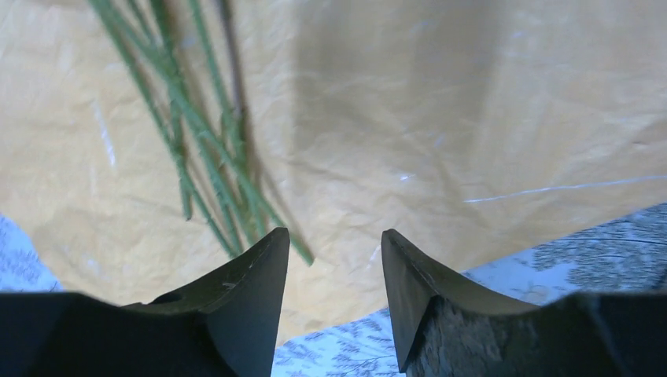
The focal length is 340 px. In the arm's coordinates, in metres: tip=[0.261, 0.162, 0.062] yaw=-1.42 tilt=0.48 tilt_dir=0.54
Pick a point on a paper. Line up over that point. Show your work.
Paper: pixel (459, 117)
Going straight down, the gripper lands at: (354, 182)
Offset right in the picture ≈ 0.054 m
Offset up in the picture ≈ 0.040 m
Picture right, in the arm's axes = (cos(yaw), sin(yaw)) = (cos(-1.42), sin(-1.42)) = (0.150, -0.989)
Picture up, in the arm's axes = (-sin(yaw), cos(yaw)) = (0.989, 0.150)
Move = offset right · picture right + offset up · picture up = 0.054 · (0.150, -0.989) + 0.040 · (0.989, 0.150) = (0.048, -0.047) m
Target = tip + move = (0.261, 0.162) + (0.048, -0.047) = (0.309, 0.115) m
Length of the move = √(0.048² + (-0.047)²) = 0.067 m
Already lined up (within 0.02 m)? 0.067 ≥ 0.02, so no
